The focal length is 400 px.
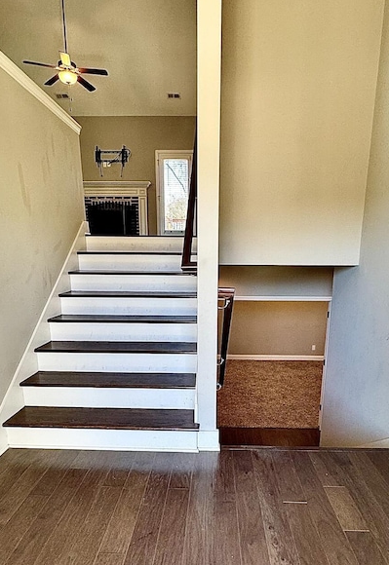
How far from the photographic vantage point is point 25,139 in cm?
295

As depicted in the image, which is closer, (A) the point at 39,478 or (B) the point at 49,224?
(A) the point at 39,478

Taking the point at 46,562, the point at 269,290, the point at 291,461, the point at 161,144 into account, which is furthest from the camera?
the point at 161,144

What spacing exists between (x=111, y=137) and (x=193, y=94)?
1.86 m

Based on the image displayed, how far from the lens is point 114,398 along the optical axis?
252cm

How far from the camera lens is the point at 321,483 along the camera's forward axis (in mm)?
1956

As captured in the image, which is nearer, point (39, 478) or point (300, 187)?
point (39, 478)

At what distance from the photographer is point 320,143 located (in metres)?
3.31

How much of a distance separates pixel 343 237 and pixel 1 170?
2637 mm

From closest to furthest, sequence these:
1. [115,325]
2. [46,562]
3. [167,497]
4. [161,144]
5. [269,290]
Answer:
1. [46,562]
2. [167,497]
3. [115,325]
4. [269,290]
5. [161,144]

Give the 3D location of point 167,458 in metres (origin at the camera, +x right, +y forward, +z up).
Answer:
(-0.16, 2.19, -1.03)

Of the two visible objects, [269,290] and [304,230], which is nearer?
[304,230]

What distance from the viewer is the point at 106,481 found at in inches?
77.0

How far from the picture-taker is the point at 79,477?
78.3 inches

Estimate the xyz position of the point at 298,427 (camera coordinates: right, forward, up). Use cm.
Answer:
(179, 662, -252)

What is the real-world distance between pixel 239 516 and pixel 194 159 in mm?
1996

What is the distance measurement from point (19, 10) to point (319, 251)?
453cm

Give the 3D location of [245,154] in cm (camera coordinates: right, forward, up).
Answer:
(39, 330, 98)

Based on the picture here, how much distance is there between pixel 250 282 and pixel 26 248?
2785mm

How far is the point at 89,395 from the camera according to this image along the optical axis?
2521 mm

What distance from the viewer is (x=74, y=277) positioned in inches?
142

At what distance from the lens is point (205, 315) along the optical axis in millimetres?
2270

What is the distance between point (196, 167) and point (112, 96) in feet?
18.2
